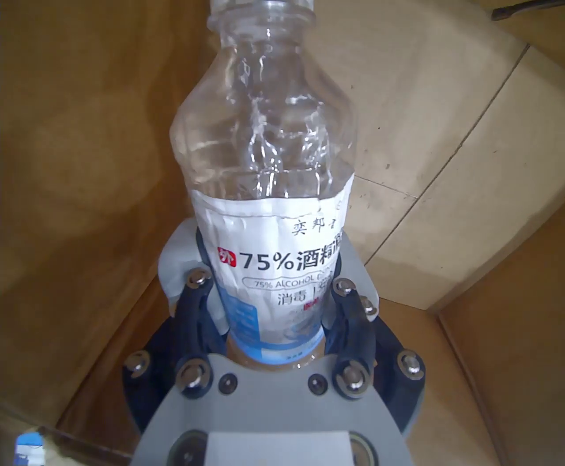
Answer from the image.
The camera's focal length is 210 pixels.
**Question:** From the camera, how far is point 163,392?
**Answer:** 6.6 cm

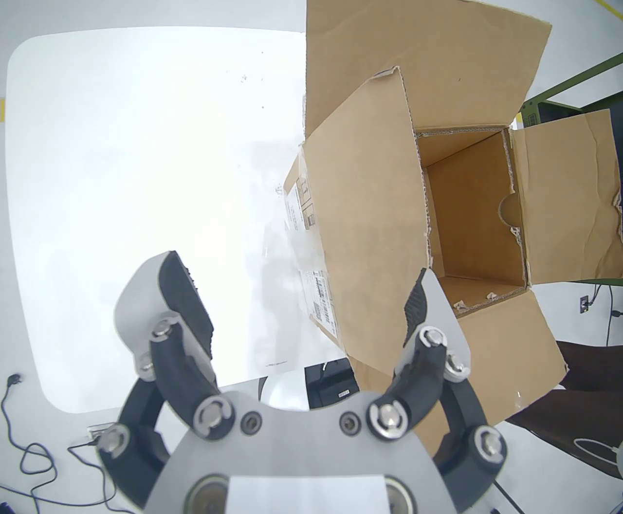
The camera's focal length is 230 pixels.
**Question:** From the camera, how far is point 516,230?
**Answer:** 32.2 cm

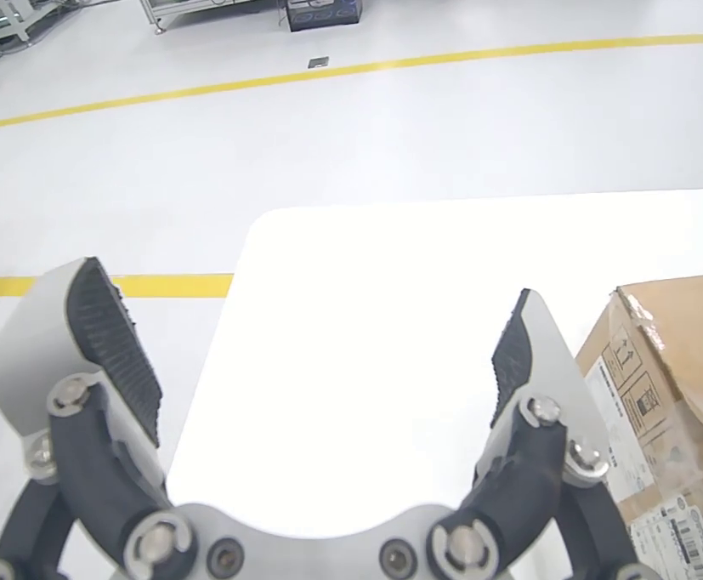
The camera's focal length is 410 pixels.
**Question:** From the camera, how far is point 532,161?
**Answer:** 165.3 cm

